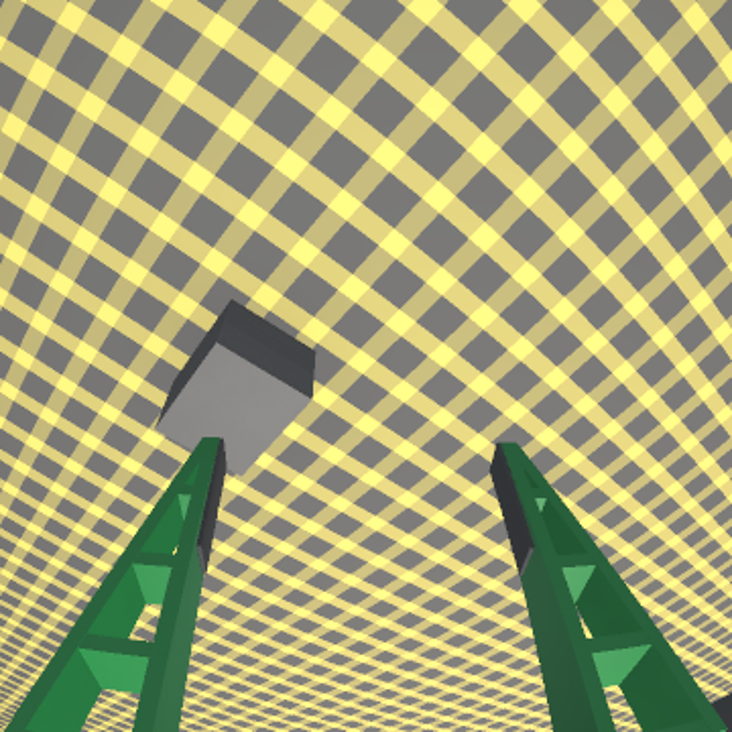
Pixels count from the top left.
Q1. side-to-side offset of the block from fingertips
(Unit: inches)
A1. left by 1.2 in

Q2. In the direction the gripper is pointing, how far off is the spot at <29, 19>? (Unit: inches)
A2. approximately 2.0 in

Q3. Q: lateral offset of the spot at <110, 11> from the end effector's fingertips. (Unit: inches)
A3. left by 2.5 in

